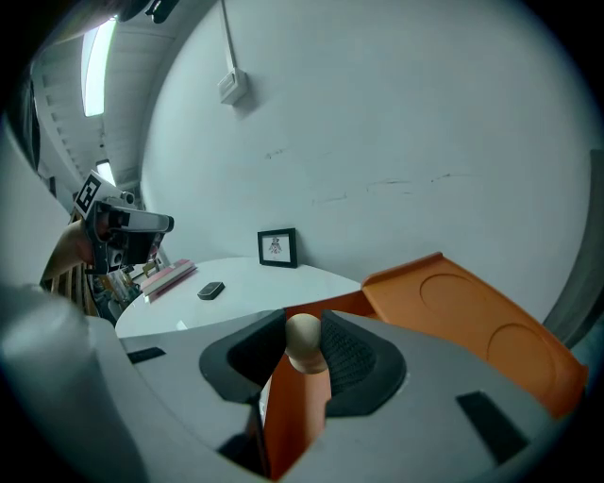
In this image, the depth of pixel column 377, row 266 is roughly 33.1 centimeters.
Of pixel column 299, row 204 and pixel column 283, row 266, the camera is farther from pixel column 283, row 266.
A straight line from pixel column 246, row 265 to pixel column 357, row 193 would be 44.4 centimeters long.
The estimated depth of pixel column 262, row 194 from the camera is 41.3 centimeters.
